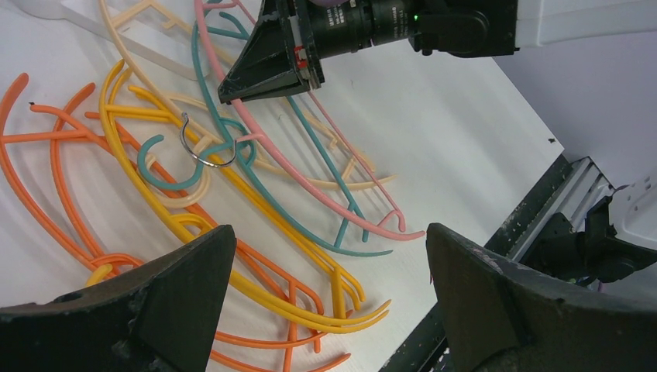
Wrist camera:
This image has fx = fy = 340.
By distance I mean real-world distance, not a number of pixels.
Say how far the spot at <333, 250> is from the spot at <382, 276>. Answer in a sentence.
The actual distance between the spot at <333, 250> and the spot at <382, 276> is close to 0.072 m.
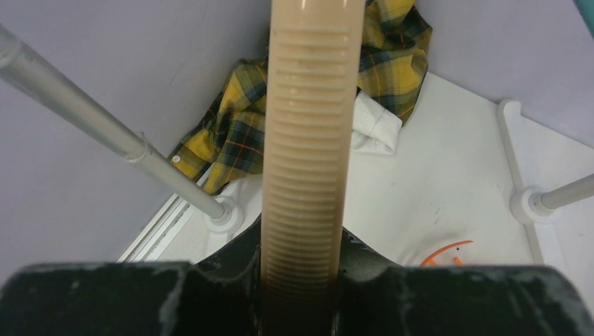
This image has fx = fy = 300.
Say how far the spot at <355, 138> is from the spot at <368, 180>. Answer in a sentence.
The actual distance between the spot at <355, 138> and the spot at <368, 180> is close to 0.073 m.
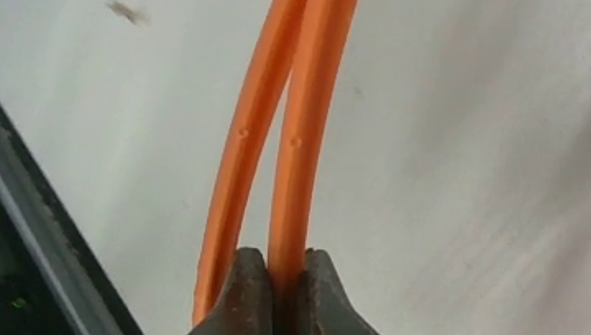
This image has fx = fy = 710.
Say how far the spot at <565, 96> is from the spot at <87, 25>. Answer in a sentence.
The actual distance between the spot at <565, 96> and the spot at <87, 25> is close to 0.250 m.
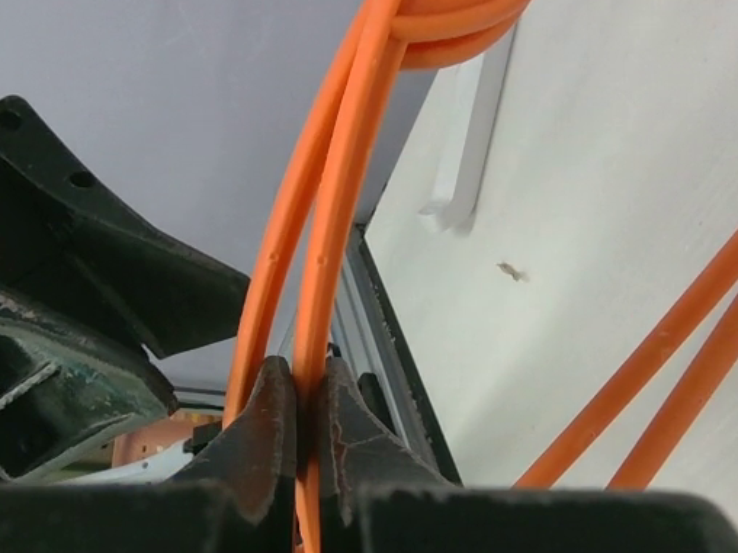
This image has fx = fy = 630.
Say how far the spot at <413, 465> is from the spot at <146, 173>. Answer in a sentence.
The actual distance between the spot at <413, 465> and the spot at <146, 173> is close to 0.594 m.
